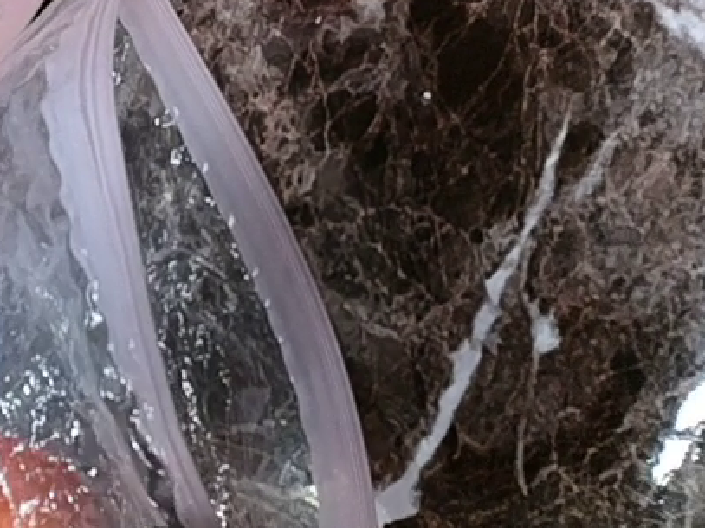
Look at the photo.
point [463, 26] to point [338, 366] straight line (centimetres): 8.7
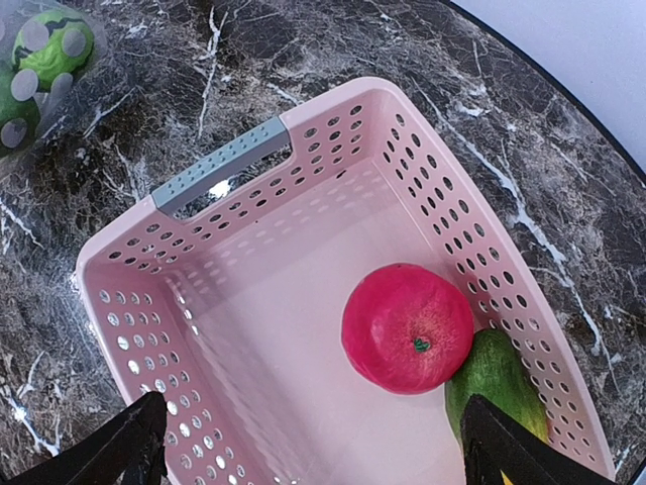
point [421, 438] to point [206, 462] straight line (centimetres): 14.3
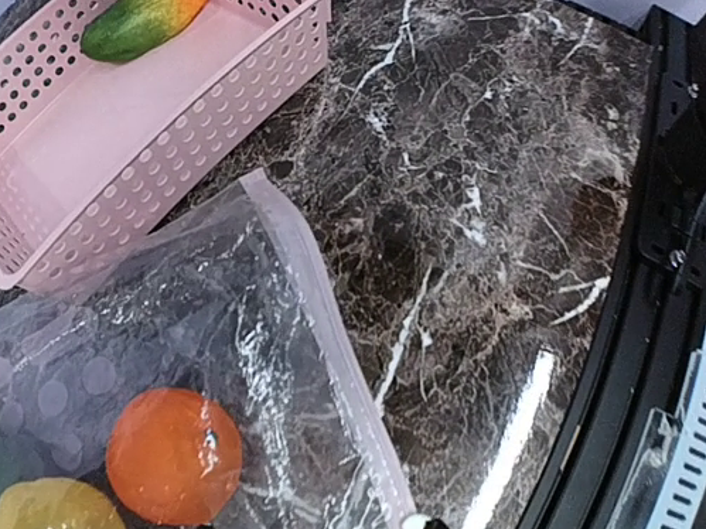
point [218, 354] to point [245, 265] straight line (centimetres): 5.8
